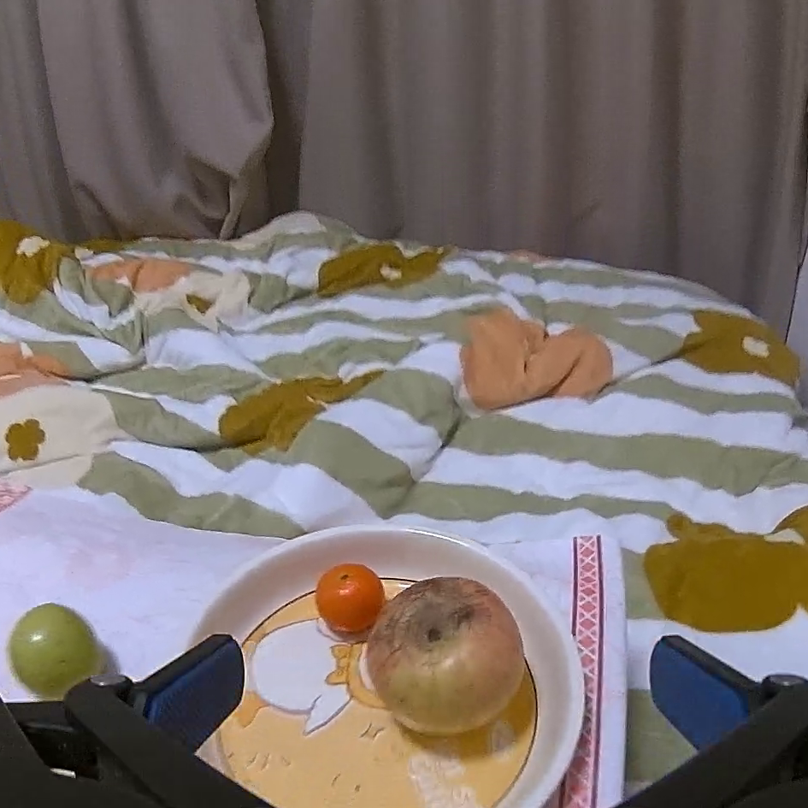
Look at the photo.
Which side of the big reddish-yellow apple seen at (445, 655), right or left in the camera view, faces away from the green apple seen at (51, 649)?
right

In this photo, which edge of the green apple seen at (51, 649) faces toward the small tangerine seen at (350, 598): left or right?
right

